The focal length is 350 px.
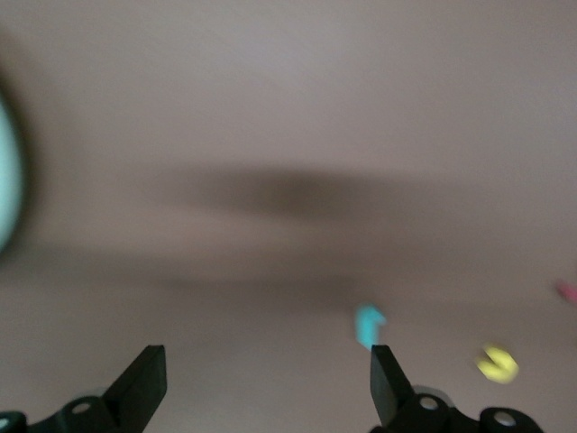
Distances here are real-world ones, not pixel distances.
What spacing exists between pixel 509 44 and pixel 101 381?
391mm

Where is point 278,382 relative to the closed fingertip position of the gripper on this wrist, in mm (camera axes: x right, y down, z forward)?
(-1, 73, 127)

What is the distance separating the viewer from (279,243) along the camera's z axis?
25.6 cm

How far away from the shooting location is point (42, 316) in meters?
0.271

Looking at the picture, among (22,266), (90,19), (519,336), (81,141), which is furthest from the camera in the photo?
(519,336)

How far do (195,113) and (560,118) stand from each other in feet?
0.796

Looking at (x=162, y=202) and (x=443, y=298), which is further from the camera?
(x=443, y=298)

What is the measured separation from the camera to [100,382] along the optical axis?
0.290 metres

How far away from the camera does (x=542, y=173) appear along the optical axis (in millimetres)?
242

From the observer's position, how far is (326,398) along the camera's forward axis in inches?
11.70

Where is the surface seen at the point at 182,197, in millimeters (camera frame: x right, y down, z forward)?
(-76, -16, 245)

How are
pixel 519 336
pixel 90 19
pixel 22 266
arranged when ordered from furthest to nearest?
pixel 519 336 > pixel 22 266 > pixel 90 19

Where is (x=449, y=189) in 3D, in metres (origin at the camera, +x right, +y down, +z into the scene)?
(0.111, -0.022, 0.245)

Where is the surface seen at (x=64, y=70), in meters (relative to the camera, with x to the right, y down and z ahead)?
(-0.144, -0.095, 0.220)

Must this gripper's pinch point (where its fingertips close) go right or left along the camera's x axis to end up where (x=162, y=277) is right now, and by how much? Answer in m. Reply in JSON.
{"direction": "left", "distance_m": 0.087}

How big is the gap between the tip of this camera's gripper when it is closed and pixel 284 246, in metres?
0.102

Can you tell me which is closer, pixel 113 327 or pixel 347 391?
pixel 113 327

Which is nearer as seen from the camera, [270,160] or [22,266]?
[270,160]

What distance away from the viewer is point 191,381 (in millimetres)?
291

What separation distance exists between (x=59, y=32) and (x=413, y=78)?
223 mm

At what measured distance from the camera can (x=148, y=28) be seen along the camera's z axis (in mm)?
214

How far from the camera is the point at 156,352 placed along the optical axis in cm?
14.0

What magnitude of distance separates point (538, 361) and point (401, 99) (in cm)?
24.6

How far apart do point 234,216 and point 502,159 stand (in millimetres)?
190

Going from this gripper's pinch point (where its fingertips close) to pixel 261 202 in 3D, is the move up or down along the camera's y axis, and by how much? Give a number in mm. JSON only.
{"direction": "up", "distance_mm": 75}

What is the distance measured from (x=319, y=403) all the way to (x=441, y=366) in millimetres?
107

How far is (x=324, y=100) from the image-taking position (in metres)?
0.227
